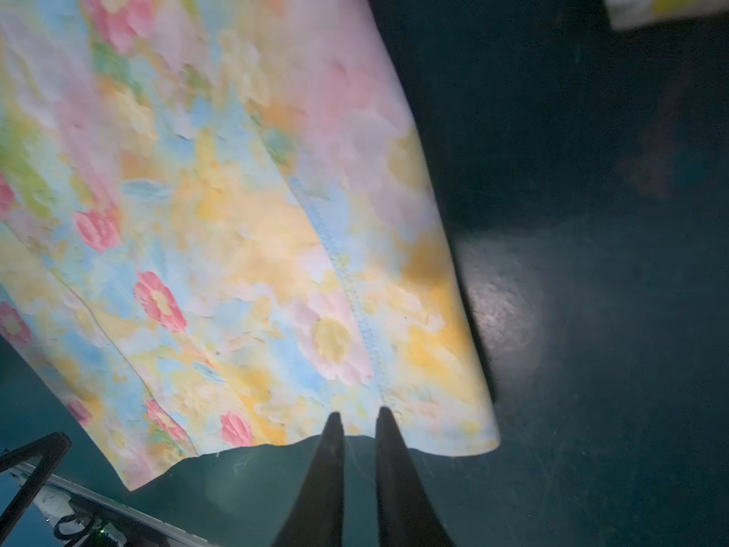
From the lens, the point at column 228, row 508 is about 29.6 cm away.
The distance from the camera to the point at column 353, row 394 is 16.0 cm.
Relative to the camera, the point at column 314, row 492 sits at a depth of 6.6 cm.
